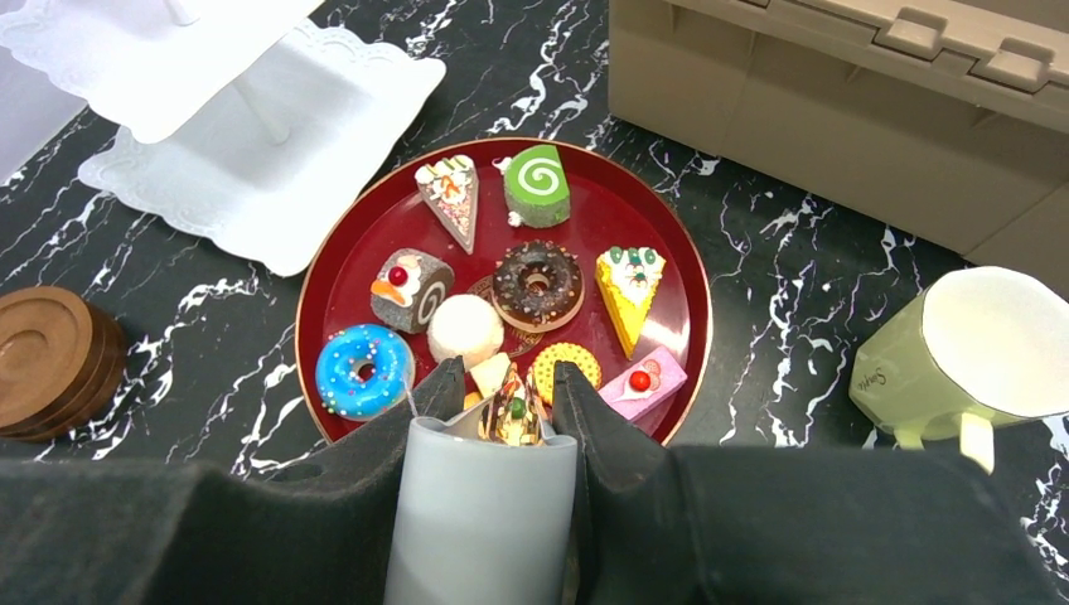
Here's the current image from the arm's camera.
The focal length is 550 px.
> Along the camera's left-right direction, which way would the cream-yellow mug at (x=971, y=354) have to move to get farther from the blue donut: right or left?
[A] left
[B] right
[B] right
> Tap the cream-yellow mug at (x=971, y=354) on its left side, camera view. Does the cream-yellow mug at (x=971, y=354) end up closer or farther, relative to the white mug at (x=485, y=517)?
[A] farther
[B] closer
[A] farther
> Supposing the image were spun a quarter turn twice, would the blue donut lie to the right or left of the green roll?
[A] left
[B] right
[B] right
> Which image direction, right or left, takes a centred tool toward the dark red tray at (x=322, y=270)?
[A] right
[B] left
[B] left
